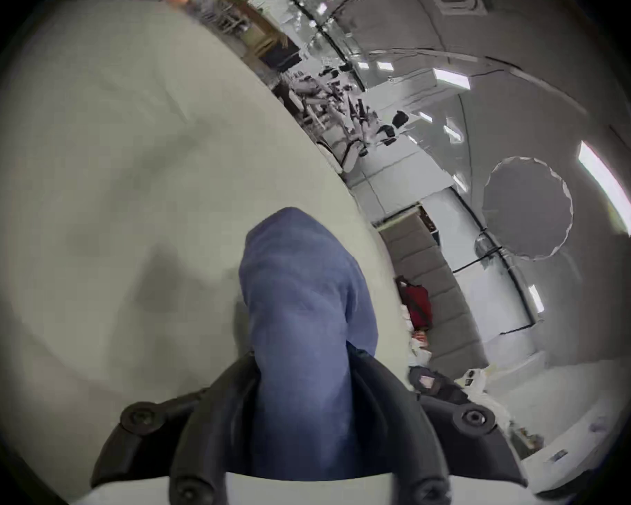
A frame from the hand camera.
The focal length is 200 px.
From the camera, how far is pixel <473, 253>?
544.6 centimeters.
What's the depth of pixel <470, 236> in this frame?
566.3 centimeters.
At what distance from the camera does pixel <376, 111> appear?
459.3 centimeters.
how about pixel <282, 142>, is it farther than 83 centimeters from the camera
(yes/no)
No.
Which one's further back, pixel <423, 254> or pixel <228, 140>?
Pixel <423, 254>.
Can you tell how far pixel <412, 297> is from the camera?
93.9 centimeters.
